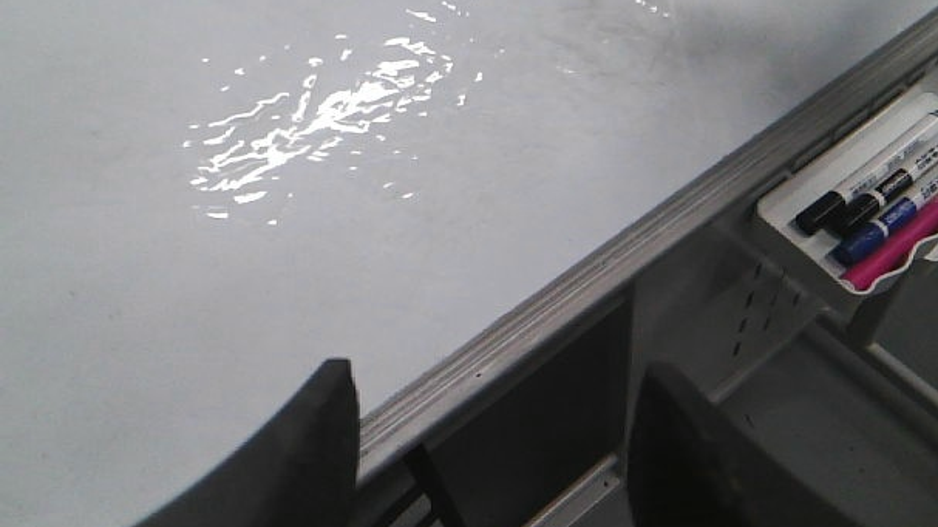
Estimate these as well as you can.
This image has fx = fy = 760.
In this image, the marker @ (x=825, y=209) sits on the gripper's right.
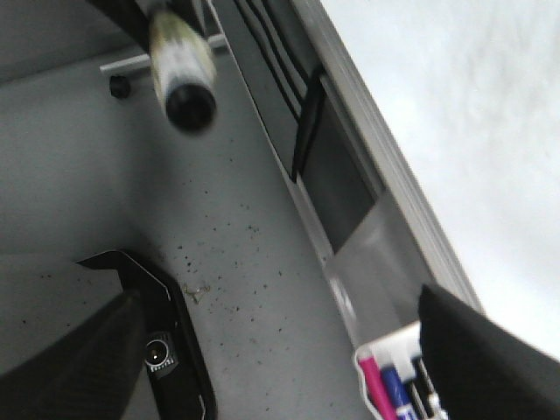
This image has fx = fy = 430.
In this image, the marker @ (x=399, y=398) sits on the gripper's right.
